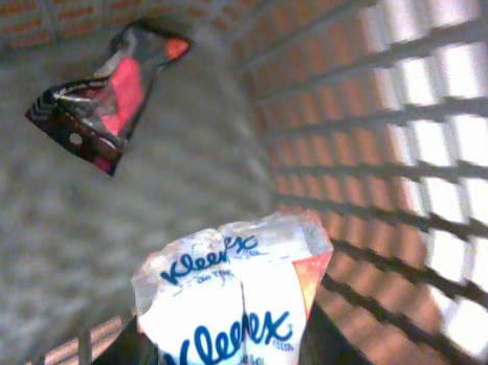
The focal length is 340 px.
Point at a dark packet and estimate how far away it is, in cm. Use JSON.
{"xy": [85, 112], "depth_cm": 26.7}
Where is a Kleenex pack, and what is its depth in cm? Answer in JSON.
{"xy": [225, 287], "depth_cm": 6.4}
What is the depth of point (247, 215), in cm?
34.8
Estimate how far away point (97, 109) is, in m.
0.268
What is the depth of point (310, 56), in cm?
23.7
